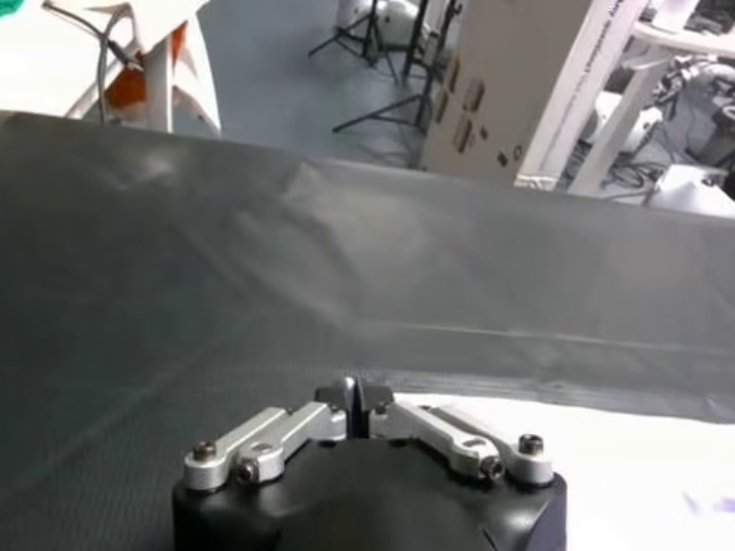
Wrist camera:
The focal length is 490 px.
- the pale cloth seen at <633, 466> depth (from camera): 0.23 m.
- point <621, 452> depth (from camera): 0.23 m.
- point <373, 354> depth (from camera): 0.25 m.
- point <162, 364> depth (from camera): 0.21 m.
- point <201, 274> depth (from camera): 0.26 m.
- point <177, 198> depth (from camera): 0.30 m.
